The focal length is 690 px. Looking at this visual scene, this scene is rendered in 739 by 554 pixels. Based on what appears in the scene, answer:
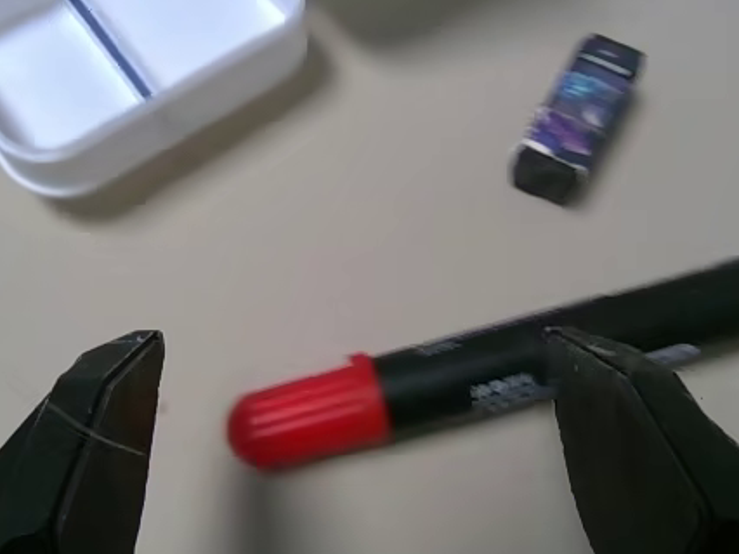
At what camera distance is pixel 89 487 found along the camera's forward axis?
0.257 ft

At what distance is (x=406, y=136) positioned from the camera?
0.18 metres

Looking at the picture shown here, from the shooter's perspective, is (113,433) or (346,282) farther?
(346,282)

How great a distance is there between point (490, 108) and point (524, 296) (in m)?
0.05

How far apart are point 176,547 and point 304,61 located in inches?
5.13

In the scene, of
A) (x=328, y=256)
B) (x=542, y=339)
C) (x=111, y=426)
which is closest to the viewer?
(x=111, y=426)

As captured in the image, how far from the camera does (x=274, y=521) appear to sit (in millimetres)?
142

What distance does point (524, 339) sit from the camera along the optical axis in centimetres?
14.6

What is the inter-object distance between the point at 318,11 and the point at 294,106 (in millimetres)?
34

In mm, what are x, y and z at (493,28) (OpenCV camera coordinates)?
(34, -69, 198)

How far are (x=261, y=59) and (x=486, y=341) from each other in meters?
0.09

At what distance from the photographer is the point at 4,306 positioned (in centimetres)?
16.0

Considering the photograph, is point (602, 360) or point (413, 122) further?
point (413, 122)

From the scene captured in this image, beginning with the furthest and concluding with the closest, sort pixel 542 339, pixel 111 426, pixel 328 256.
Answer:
pixel 328 256 → pixel 542 339 → pixel 111 426

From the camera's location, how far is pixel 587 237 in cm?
17.2

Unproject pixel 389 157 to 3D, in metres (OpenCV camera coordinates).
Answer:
(0.005, -0.031, 0.180)

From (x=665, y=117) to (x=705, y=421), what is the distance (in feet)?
0.39

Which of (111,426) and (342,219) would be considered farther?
(342,219)

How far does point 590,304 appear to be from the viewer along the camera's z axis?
0.503 feet

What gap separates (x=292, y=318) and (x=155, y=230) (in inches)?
1.69

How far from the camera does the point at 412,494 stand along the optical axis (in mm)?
145

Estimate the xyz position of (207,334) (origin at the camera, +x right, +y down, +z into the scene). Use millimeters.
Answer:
(-38, 14, 159)

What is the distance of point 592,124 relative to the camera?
0.569 feet
